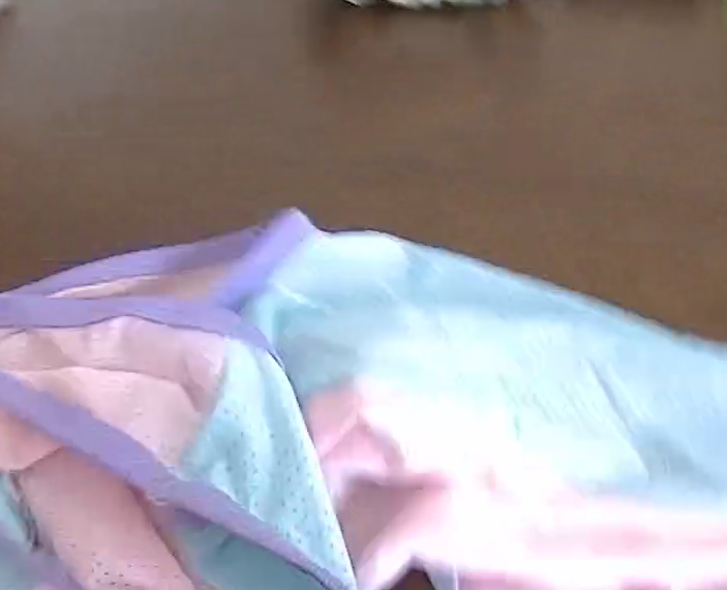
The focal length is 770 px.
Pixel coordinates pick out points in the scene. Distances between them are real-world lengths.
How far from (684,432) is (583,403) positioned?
31 millimetres

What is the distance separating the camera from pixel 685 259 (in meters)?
0.28

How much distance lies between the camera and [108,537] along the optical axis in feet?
0.58

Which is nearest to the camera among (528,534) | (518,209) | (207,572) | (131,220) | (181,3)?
(207,572)

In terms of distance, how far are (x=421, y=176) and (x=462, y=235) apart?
0.05 meters

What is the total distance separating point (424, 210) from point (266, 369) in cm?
14.6

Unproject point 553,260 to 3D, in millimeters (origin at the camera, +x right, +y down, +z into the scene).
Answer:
(73, -14, 292)

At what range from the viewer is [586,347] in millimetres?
230

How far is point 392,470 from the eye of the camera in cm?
19.6

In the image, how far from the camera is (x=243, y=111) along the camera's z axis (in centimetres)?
43.4

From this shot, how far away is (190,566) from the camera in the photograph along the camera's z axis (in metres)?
0.17

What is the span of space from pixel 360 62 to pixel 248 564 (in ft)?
1.22

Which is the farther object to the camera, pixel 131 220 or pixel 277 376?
pixel 131 220

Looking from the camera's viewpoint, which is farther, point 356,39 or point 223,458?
point 356,39

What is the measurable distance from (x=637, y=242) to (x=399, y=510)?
0.17 meters

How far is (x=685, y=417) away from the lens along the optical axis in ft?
0.69

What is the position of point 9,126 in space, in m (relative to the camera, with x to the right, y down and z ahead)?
(-0.243, -0.127, 0.493)

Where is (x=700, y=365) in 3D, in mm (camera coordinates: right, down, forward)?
(104, 19, 222)

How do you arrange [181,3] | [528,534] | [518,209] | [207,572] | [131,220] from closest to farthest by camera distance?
[207,572], [528,534], [518,209], [131,220], [181,3]

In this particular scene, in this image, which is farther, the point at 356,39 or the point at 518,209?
the point at 356,39

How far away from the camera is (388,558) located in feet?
0.59

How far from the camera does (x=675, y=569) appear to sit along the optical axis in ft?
0.59

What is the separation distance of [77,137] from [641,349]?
361 mm
